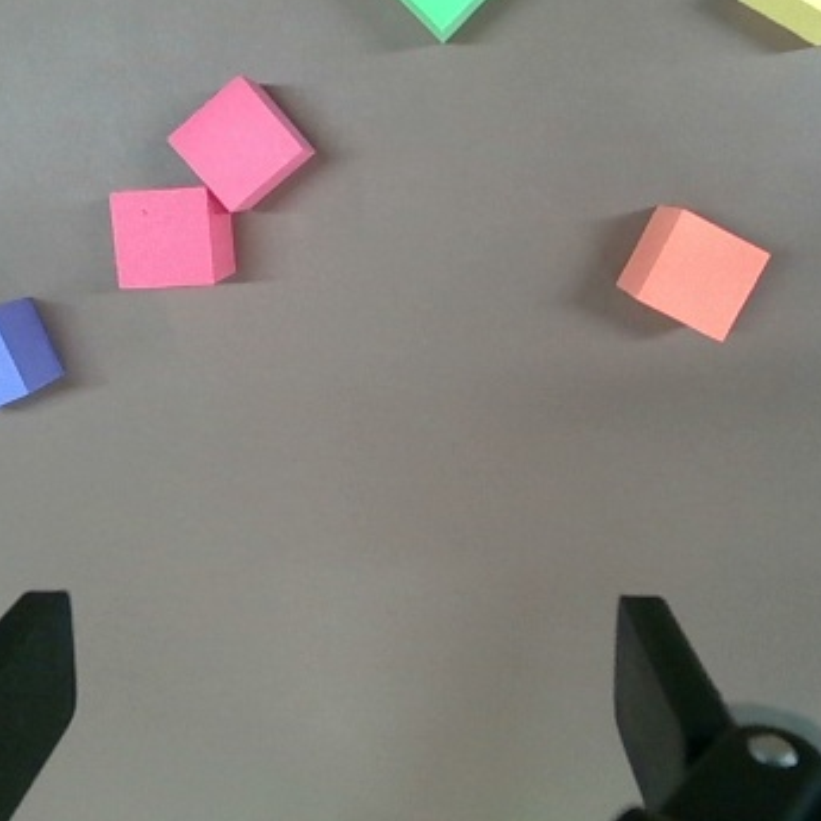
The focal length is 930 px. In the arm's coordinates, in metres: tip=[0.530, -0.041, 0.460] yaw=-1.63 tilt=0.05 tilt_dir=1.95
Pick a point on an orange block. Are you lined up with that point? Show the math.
Orange block: pixel (693, 267)
Going straight down, the gripper lands at: (416, 318)
Gap right in the image: about 0.169 m
Gap up in the image: about 0.037 m
Image right, in the arm's axes = (cos(yaw), sin(yaw)) = (cos(-1.63), sin(-1.63)) = (-0.059, -0.998)
Image up, in the arm's axes = (-sin(yaw), cos(yaw)) = (0.998, -0.059)
Move = gap right * image right + gap up * image up = 0.169 * (-0.059, -0.998) + 0.037 * (0.998, -0.059) = (0.027, -0.171) m
Goal = tip + move = (0.530, -0.041) + (0.027, -0.171) = (0.557, -0.212) m
Length of the move = sqrt(0.027^2 + (-0.171)^2) = 0.173 m
Lined up (within 0.02 m)? 0.173 >= 0.02, so no
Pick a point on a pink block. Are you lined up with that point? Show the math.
Pink block: pixel (239, 141)
Going straight down, the gripper lands at: (416, 318)
Gap right in the image: about -0.103 m
Gap up in the image: about 0.117 m
Image right, in the arm's axes = (cos(yaw), sin(yaw)) = (cos(-1.63), sin(-1.63)) = (-0.059, -0.998)
Image up, in the arm's axes = (-sin(yaw), cos(yaw)) = (0.998, -0.059)
Move = gap right * image right + gap up * image up = -0.103 * (-0.059, -0.998) + 0.117 * (0.998, -0.059) = (0.123, 0.096) m
Goal = tip + move = (0.530, -0.041) + (0.123, 0.096) = (0.653, 0.055) m
Length of the move = sqrt(0.123^2 + 0.096^2) = 0.156 m
Lined up (within 0.02 m)? 0.156 >= 0.02, so no
